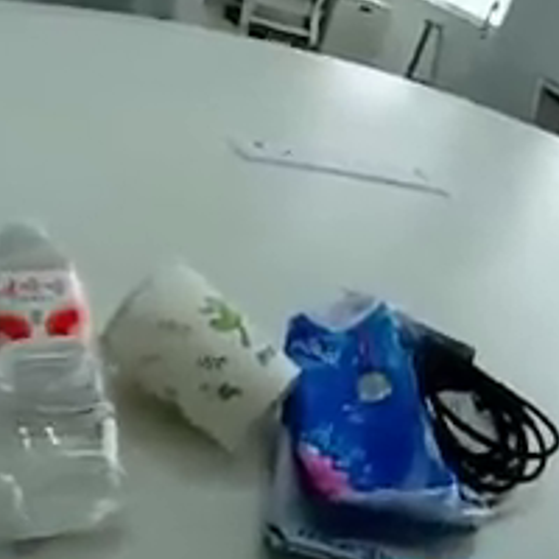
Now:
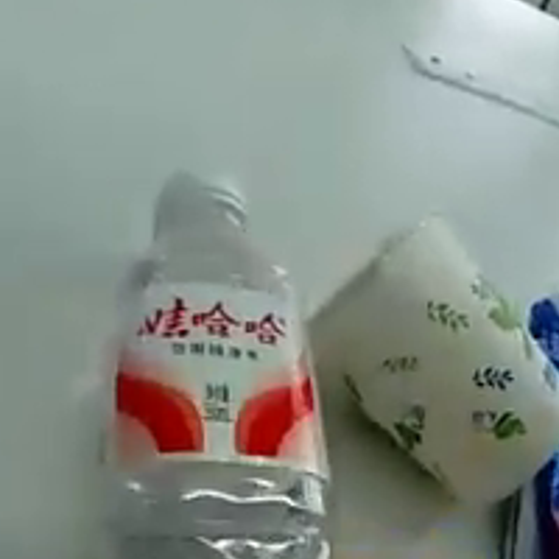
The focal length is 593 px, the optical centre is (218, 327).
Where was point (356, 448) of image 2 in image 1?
[156, 425]
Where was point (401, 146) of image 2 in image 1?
[212, 221]
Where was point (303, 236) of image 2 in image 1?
[124, 295]
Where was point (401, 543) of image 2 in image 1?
[190, 481]
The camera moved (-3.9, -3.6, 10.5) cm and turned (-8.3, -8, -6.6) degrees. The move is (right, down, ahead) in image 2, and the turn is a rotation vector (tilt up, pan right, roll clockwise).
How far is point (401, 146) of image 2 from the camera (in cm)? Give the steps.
Same point in image 1: (212, 221)
Lens distortion: too large to triangulate
Estimated depth ≈ 33.4 cm
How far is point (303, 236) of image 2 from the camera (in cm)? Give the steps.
Same point in image 1: (124, 295)
Lens distortion: small
Without the rotation = (124, 295) rotated by (8.3, 8, 6.6) degrees = (216, 203)
Disparity in x = 216 − 303 = -87 px
Pixels from centre = 216 − 218 = -2 px
Depth = (focal length × move right − pixels from centre × move ahead) / disparity = (593 × (-3.9) − (-2) × 10.5) / (-87) = (-2312.7 − (-21)) / (-87) = -2291.7 / (-87) = 26.3 cm
